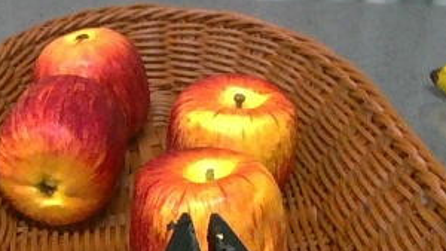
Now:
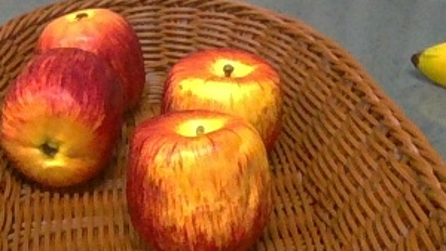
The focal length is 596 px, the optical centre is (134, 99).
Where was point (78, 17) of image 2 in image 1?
[78, 38]
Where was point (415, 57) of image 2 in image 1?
[434, 73]
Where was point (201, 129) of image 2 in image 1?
[211, 173]
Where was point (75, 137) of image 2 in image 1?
[74, 176]
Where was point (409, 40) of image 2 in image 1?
[426, 51]
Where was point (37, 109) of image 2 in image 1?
[34, 146]
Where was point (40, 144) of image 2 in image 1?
[37, 183]
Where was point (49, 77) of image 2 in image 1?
[47, 112]
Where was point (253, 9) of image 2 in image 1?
[264, 26]
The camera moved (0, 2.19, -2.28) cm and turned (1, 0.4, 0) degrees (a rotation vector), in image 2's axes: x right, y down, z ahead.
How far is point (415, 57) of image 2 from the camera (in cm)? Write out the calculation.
In image 1: (434, 73)
Lens distortion: small
Without the rotation = (434, 73) rotated by (-1, -0.4, 0) degrees = (429, 83)
Shift in y = 83 - 57 = 26 px
Pixels from centre = 83 - 99 = -16 px
Depth = (focal length * move down - pixels from centre * move ahead) / shift = (596 * 2.19 - (-16) * (-2.28)) / 26 = (1305.24 - 36.48) / 26 = 1268.76 / 26 = 48.8 cm
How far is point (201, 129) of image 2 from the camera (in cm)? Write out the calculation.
In image 1: (211, 173)
Lens distortion: small
Without the rotation = (211, 173) rotated by (-1, -0.4, 0) degrees = (207, 184)
Shift in y = 184 - 129 = 55 px
Pixels from centre = 184 - 99 = 85 px
Depth = (focal length * move down - pixels from centre * move ahead) / shift = (596 * 2.19 - 85 * (-2.28)) / 55 = (1305.24 - (-193.8)) / 55 = 1499.04 / 55 = 27.3 cm
